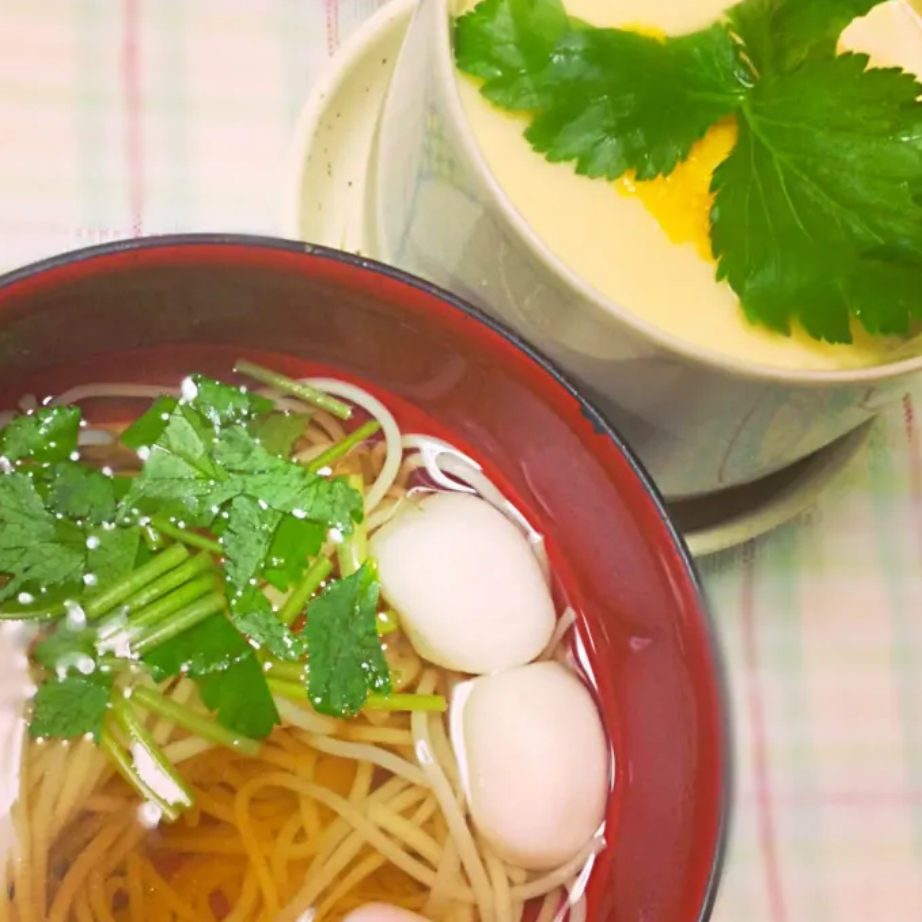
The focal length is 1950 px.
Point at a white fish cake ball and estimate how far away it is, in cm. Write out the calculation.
Location: (535, 762)
Edges: (524, 667), (546, 868)
Apparent size = √((546 − 524)² + (868 − 667)²) = 202 px
Actual size ≈ 2.8 cm
Distance = focal length × actual size / apparent size = 1950 × 2.8 / 202 = 27.0 cm
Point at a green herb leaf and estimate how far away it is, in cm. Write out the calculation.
Location: (599, 82)
Edges: (458, 41), (732, 112)
Apparent size = √((732 − 458)² + (112 − 41)²) = 283 px
Actual size ≈ 3.6 cm
Distance = focal length × actual size / apparent size = 1950 × 3.6 / 283 = 24.8 cm
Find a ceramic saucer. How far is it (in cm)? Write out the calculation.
Location: (344, 227)
Edges: (307, 101), (788, 520)
Apparent size = √((788 − 307)² + (520 − 101)²) = 638 px
Actual size ≈ 9.4 cm
Distance = focal length × actual size / apparent size = 1950 × 9.4 / 638 = 28.7 cm
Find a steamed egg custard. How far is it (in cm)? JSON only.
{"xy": [724, 98], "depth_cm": 24.6}
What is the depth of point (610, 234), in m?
0.25
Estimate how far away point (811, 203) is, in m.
0.24
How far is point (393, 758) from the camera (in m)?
0.28
